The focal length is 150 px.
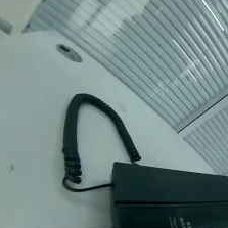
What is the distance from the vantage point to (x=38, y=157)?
5.49 inches

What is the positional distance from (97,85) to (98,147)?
0.170 metres

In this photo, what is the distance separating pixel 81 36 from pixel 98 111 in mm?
295

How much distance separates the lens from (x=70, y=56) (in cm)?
35.1

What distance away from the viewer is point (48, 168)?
13.7cm

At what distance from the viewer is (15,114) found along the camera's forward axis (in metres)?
0.155

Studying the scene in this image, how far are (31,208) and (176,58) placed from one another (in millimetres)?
501

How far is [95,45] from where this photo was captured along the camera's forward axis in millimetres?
463

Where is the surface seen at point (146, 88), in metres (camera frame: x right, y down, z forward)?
(0.104, -0.086, 0.512)

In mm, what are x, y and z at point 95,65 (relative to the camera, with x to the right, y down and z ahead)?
(-48, -123, 412)

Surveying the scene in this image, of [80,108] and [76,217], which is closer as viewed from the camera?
[76,217]

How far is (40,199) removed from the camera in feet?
0.387

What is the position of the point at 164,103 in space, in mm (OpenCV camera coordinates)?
(172, -40, 530)

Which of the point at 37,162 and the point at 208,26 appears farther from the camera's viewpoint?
the point at 208,26

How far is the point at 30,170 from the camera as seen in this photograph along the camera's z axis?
0.130 m

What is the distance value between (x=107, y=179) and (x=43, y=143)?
0.266ft

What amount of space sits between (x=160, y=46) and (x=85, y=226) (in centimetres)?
47.6

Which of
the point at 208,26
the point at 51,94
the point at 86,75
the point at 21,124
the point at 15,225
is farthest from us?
the point at 208,26

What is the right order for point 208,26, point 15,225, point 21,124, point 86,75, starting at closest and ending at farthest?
point 15,225
point 21,124
point 86,75
point 208,26

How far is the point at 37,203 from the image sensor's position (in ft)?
0.377

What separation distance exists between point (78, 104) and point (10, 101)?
8.4 cm

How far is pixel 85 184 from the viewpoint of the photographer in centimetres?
14.7

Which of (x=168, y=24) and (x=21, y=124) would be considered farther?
(x=168, y=24)
